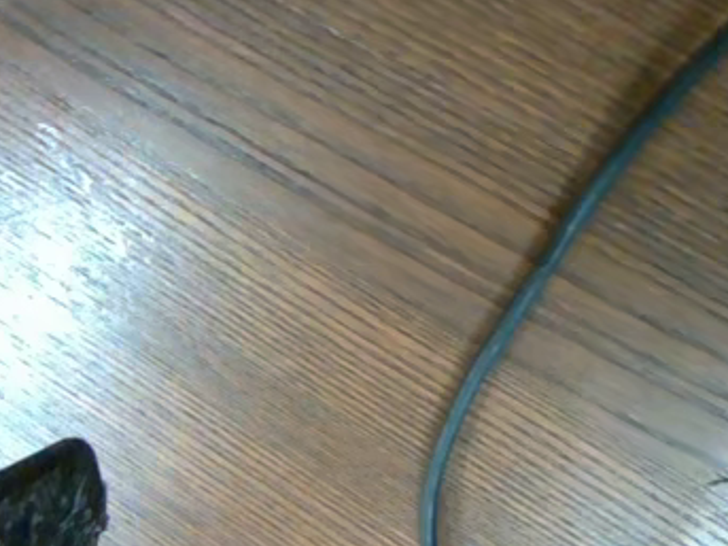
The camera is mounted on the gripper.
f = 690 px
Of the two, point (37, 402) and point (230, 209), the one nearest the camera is point (230, 209).
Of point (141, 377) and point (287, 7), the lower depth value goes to point (287, 7).
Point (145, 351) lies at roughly 17.2cm from the camera.
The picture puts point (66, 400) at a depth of 18.5cm.
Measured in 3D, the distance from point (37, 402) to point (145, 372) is 3.5cm.
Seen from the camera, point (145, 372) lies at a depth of 17.4cm.
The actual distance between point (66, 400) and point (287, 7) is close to 11.4cm.
